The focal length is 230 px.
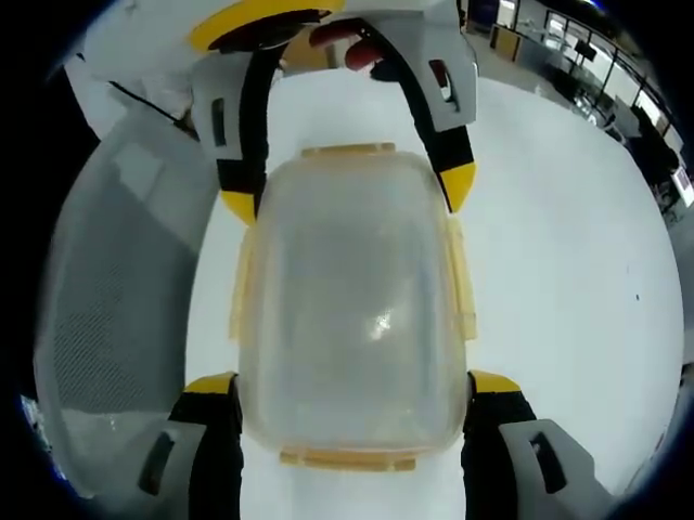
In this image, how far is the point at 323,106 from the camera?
0.916 feet

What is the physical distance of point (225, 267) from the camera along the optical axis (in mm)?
198

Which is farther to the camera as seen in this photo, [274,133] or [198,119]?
[274,133]

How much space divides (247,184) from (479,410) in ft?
0.538

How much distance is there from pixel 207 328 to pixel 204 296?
0.107ft

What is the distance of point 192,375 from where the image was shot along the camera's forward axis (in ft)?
0.533

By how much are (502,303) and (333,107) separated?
0.324m

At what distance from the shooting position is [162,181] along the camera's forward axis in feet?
0.595

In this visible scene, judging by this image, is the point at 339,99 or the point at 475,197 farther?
the point at 339,99

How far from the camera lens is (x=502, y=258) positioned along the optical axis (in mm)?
175

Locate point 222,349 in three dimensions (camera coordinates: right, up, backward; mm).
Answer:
(-112, -72, -170)

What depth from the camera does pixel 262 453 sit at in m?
0.134

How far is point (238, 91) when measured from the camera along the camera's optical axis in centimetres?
7.0

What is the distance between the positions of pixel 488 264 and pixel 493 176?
114mm

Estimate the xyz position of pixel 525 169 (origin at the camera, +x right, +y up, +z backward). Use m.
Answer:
(0.222, 0.125, -0.210)

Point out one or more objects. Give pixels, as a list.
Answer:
- chair (108, 281)
- container (354, 303)

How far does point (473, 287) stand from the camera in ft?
0.556

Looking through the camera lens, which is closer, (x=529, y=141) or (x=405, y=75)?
(x=405, y=75)
